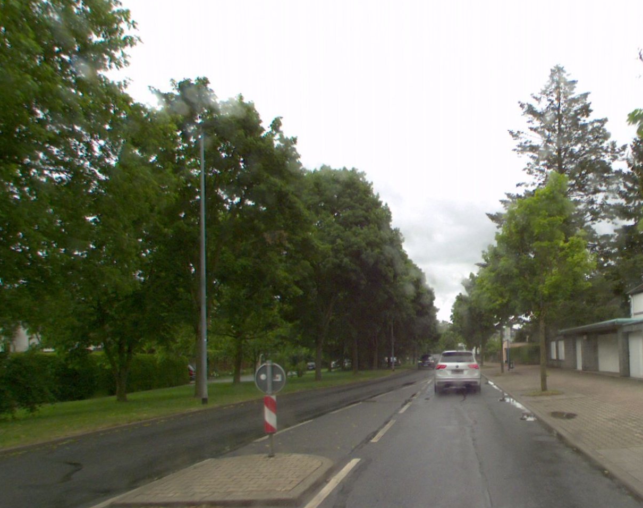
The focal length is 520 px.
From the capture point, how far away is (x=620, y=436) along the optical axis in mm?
7321

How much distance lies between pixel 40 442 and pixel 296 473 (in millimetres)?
5849

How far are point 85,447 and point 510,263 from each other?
43.4 feet

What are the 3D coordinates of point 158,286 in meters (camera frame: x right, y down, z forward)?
(-6.09, 1.45, 22.64)

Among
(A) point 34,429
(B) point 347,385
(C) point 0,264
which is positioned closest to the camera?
(A) point 34,429

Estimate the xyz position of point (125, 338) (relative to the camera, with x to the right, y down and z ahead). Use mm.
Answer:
(-8022, 3784, 24583)

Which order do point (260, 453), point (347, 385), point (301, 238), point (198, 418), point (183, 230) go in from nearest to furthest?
point (260, 453) → point (198, 418) → point (183, 230) → point (301, 238) → point (347, 385)

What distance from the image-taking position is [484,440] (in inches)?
319

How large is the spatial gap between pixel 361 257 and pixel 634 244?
29.7m

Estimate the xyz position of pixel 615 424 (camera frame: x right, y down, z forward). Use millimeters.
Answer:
(5581, 3137, 8548)

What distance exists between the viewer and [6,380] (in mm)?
17576

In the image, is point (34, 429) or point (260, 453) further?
point (34, 429)

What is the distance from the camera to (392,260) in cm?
3198

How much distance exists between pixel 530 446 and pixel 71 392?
28.6 meters

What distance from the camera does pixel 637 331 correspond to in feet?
63.1

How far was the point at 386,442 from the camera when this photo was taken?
8436mm

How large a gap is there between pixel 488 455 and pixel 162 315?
17821 mm

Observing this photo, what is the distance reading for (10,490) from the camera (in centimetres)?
663

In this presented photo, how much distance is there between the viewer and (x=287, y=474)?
608 cm

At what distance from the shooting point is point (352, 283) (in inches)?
1131

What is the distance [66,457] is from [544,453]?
727 cm

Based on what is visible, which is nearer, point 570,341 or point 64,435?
point 64,435

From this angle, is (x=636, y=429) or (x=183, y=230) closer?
(x=636, y=429)
